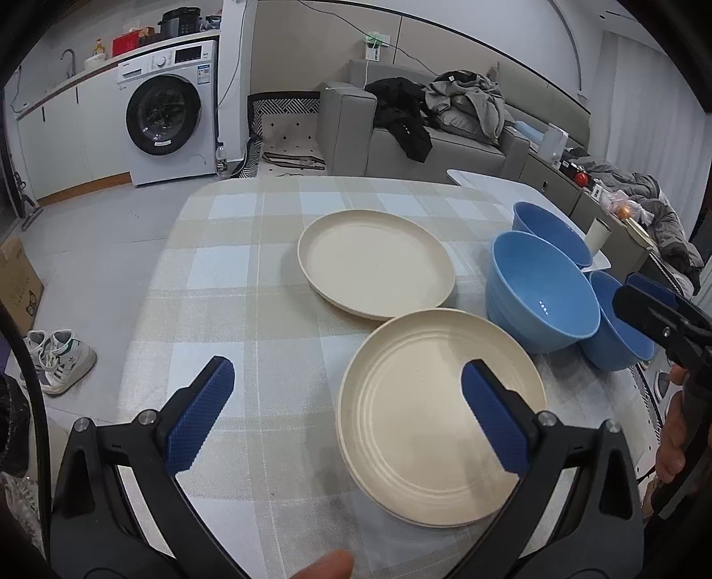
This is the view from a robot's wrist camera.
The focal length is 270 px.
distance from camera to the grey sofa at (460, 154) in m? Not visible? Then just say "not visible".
1.91
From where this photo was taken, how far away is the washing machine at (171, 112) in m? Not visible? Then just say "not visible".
1.40
